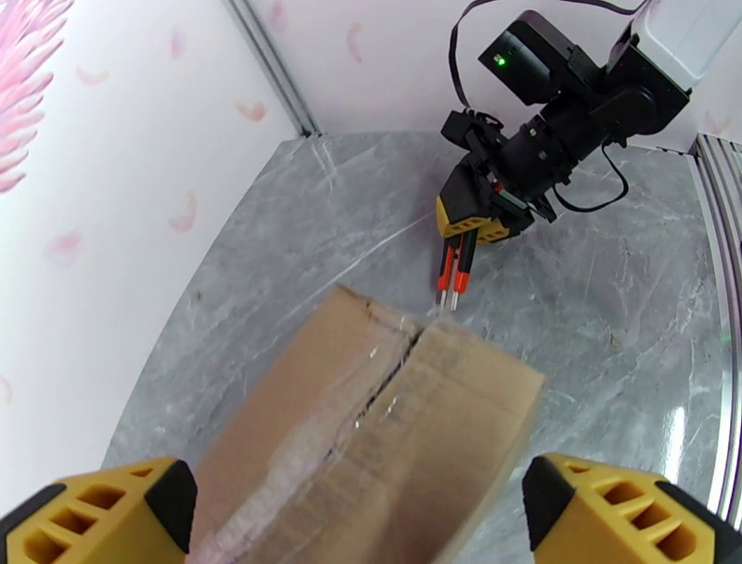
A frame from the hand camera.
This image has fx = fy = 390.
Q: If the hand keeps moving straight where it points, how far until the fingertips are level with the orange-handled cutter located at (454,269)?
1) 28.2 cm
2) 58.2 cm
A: 1
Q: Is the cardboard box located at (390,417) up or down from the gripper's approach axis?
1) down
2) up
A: 1
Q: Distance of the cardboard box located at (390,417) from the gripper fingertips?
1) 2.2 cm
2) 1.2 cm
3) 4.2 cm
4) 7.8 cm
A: 4
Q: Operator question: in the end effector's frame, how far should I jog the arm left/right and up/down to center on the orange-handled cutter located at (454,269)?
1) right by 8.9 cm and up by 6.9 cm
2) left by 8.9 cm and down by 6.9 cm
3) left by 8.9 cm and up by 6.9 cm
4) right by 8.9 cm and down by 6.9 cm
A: 4
